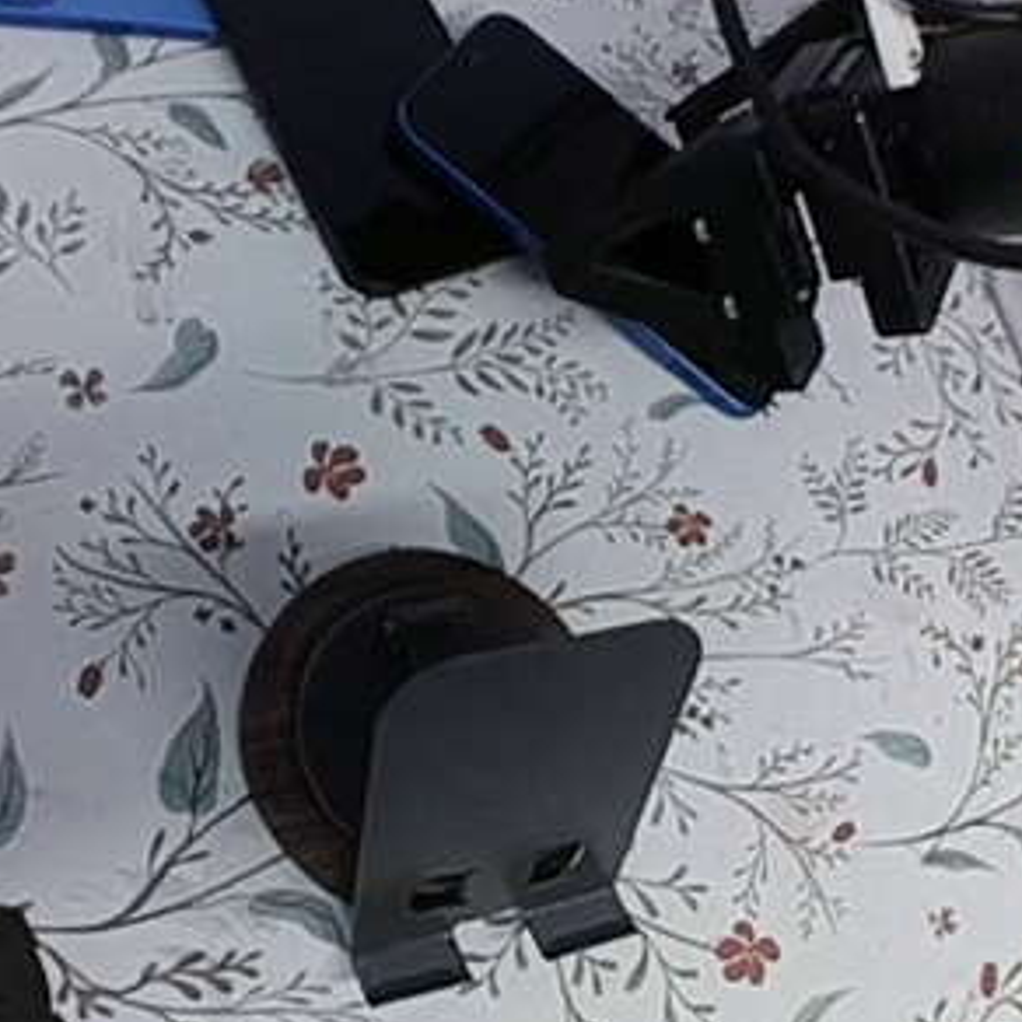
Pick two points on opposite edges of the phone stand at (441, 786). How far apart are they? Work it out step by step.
Real span ≈ 9.2 cm
Opposite edges: (243, 738), (630, 833)
Span in pixels = √((630 - 243)² + (833 - 738)²) = 398 px
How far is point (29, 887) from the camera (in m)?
0.23
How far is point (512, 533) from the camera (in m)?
0.32
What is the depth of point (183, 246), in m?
0.32
